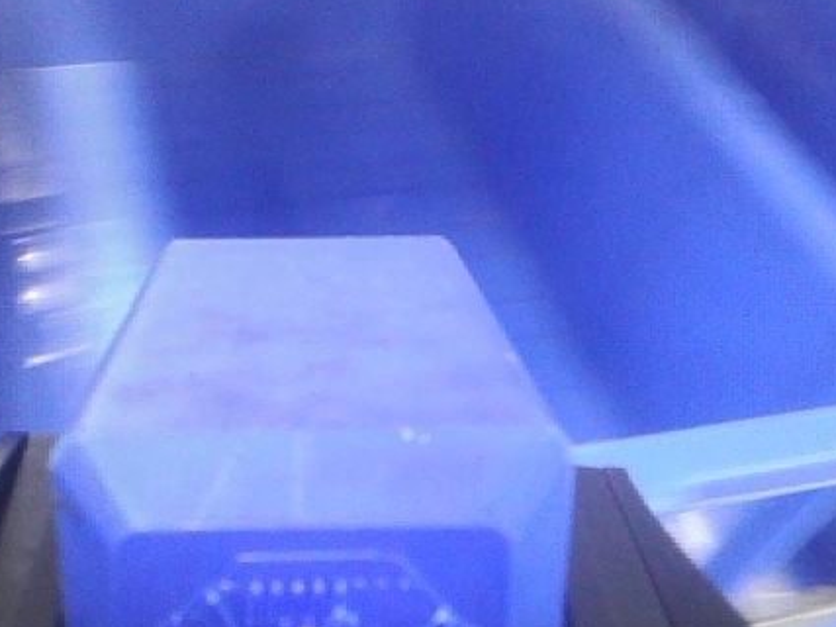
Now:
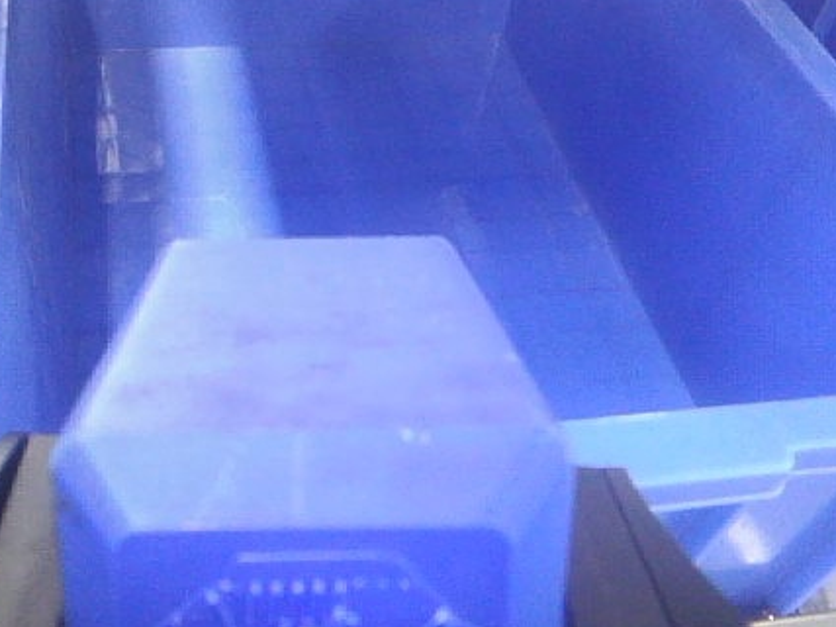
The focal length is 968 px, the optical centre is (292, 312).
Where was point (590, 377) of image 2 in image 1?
hidden
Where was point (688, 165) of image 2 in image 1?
[592, 177]
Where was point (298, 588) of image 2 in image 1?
moved
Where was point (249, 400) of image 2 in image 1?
moved
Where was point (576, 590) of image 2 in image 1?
on the gripper
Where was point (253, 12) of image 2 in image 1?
[137, 25]
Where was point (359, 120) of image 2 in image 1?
[255, 136]
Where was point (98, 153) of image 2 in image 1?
out of view
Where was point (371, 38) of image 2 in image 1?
[264, 47]
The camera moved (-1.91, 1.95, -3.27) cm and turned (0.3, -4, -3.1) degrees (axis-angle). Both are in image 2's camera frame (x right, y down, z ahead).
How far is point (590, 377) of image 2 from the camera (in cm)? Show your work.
Same point in image 1: hidden, so can't triangulate
Depth by eye ≈ 49.6 cm
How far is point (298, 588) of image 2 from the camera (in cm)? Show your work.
Same point in image 1: it moved, so can't triangulate
Depth by eye ≈ 7.0 cm
